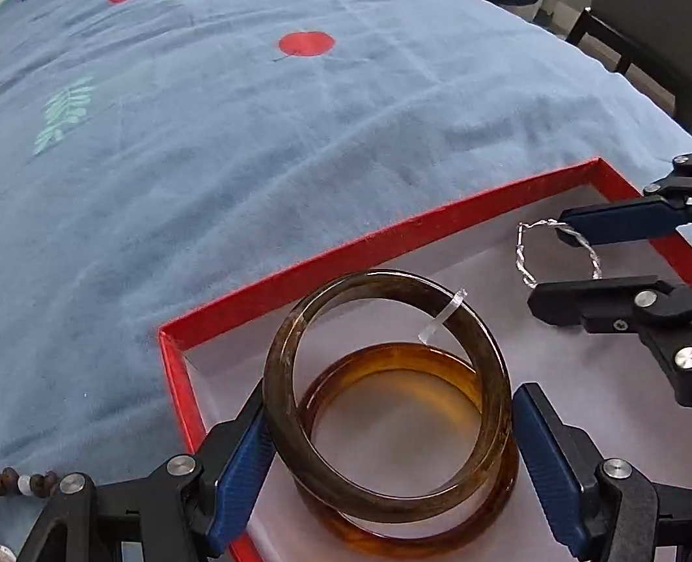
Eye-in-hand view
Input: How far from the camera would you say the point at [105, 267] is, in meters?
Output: 0.158
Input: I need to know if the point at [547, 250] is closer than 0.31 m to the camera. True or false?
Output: True
